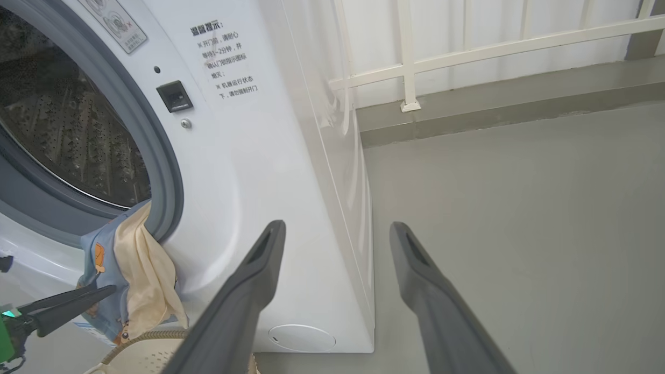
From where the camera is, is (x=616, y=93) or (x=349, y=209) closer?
(x=349, y=209)

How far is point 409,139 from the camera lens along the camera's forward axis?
0.97m

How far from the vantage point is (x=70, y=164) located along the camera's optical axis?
0.44 meters

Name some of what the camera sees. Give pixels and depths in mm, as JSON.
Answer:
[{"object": "drum", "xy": [66, 127], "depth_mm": 465}, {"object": "gasket", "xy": [166, 175], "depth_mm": 253}]

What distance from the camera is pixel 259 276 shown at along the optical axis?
0.249 feet

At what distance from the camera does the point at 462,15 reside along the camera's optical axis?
82.0 cm

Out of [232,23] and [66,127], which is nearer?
[232,23]

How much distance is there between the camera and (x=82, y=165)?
1.550 ft

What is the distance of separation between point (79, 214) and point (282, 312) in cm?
32.3

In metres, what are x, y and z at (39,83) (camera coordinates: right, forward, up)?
(-0.494, 0.411, 0.176)

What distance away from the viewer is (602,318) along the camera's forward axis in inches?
15.52

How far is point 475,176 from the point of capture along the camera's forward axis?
741 millimetres

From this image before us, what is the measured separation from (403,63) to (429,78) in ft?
0.59

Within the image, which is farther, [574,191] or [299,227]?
[574,191]

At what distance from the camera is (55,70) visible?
0.43m

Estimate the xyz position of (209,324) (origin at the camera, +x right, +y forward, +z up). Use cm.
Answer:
(-2.9, 6.0, -3.2)

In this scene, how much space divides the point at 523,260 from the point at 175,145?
605 mm

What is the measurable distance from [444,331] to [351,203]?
303 millimetres
